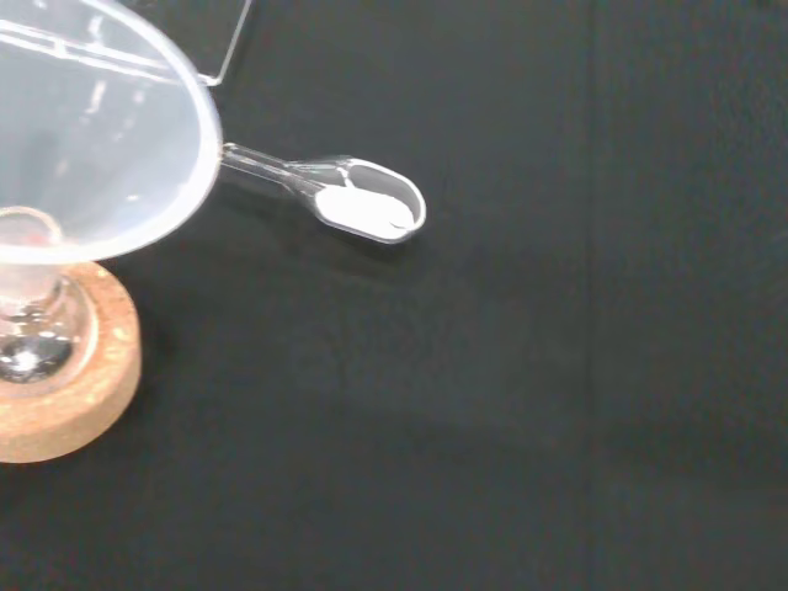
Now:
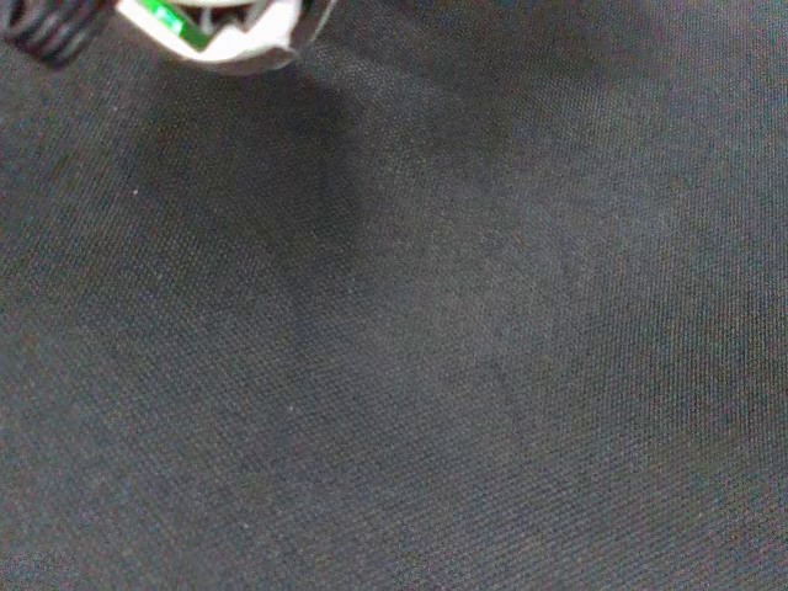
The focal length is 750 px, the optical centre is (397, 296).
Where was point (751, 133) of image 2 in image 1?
[502, 293]
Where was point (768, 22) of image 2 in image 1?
[514, 245]
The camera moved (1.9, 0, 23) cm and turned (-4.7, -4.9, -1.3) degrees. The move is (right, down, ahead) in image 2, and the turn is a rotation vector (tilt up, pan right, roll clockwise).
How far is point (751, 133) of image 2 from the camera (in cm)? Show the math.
Same point in image 1: (502, 293)
Lens distortion: small
With the camera's turn undone = (502, 293) rotated by (4.7, 4.9, 1.3) degrees = (570, 234)
Disparity in x = 570 - 751 = -181 px
Pixels from centre = 570 - 397 = 173 px
Depth = (focal length * move right - pixels from centre * move ahead) / disparity = (750 * 1.9 - 173 * 23) / (-181) = (1425 - 3979) / (-181) = -2554 / (-181) = 14.1 cm
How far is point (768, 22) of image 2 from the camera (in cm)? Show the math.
Same point in image 1: (514, 245)
Lens distortion: small
With the camera's turn undone = (514, 245) rotated by (4.7, 4.9, 1.3) degrees = (584, 185)
Disparity in x = 584 - 768 = -184 px
Pixels from centre = 584 - 397 = 187 px
Depth = (focal length * move right - pixels from centre * move ahead) / disparity = (750 * 1.9 - 187 * 23) / (-184) = (1425 - 4301) / (-184) = -2876 / (-184) = 15.6 cm
